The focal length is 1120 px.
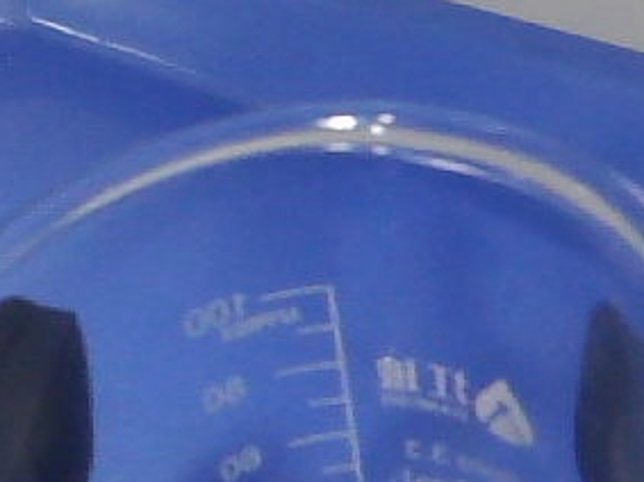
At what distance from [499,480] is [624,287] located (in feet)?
0.112

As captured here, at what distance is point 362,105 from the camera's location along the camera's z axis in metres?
0.257

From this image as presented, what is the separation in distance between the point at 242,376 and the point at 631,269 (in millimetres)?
47

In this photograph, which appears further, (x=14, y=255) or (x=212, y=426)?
(x=14, y=255)

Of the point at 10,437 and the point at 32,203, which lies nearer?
the point at 10,437

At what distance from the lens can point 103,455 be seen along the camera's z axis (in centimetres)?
12.6

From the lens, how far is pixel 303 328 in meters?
0.131

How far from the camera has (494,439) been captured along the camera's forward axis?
0.131 metres

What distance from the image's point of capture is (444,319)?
0.124 meters

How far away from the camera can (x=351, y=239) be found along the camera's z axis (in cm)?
12.1

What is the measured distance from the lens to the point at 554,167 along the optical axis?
0.249 meters

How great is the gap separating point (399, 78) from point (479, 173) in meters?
0.148

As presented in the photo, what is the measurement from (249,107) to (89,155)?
0.042 m

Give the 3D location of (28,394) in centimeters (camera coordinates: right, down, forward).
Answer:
(-2.7, 1.4, 10.7)

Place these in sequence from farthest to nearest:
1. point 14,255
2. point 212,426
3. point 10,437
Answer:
point 14,255 → point 212,426 → point 10,437

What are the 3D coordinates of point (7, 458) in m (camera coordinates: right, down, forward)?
(-0.027, 0.019, 0.102)

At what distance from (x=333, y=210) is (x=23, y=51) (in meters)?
0.205

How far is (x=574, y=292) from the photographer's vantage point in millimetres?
112

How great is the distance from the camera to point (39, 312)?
11.0 cm

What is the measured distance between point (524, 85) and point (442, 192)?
138 mm

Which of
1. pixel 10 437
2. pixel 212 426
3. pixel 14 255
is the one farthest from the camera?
pixel 14 255

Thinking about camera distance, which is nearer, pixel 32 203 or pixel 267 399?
pixel 267 399

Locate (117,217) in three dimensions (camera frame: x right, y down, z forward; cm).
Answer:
(-2.0, -0.2, 11.4)
